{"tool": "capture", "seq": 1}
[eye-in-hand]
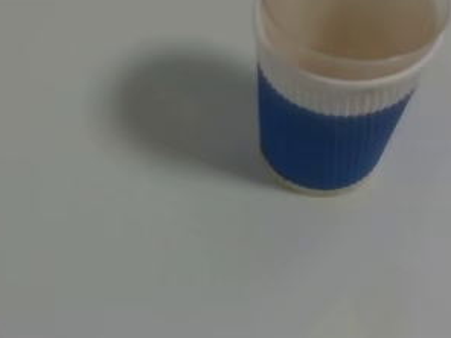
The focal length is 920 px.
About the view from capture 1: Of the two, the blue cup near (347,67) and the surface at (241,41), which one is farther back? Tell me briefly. My answer is the surface at (241,41).
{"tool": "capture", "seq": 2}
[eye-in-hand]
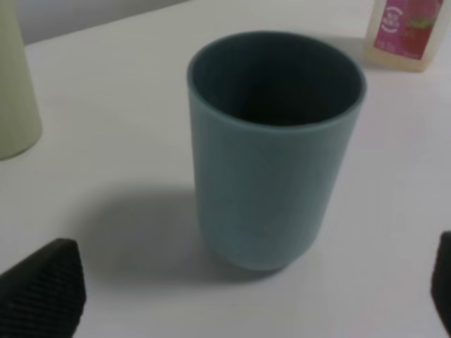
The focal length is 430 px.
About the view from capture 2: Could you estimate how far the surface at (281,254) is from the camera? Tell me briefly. Somewhere near 23.9 centimetres.
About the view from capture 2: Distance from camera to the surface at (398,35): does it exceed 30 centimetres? yes
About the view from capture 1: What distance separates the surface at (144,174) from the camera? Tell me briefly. The surface at (144,174) sits about 27.0 centimetres away.
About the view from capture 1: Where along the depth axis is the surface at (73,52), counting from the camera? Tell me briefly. It's roughly 29.5 centimetres from the lens.
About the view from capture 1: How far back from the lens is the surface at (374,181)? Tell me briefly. 27.3 centimetres or so.
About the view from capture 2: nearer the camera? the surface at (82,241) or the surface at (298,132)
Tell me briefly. That would be the surface at (298,132).
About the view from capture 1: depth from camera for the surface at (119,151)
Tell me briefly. It's about 27.4 centimetres away.
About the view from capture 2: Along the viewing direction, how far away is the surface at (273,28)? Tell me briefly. 48.8 centimetres, roughly.
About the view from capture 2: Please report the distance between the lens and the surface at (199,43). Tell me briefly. It's roughly 45.8 centimetres from the lens.
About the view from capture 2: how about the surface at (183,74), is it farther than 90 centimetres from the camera no
